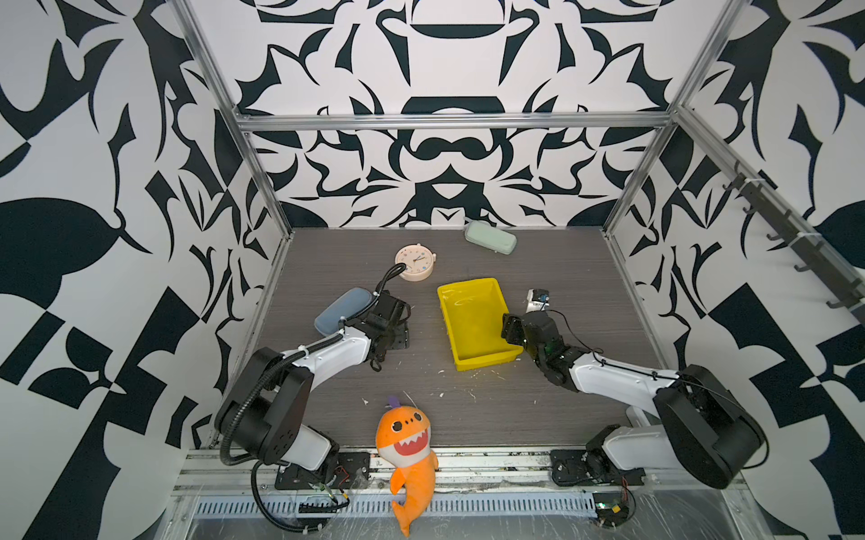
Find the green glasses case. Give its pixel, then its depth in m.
(502, 242), 1.168 m
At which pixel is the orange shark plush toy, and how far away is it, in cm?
(402, 434), 72.1 cm
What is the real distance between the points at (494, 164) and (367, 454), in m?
0.89
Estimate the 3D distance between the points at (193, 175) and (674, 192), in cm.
125.2
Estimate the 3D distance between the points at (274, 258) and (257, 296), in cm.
16.7
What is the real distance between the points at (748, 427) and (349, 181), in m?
1.09
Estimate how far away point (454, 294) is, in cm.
103.3
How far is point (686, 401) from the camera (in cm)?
44.7
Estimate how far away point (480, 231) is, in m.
1.21
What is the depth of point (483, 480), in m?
0.74
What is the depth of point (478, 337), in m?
0.95
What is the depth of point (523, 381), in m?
0.89
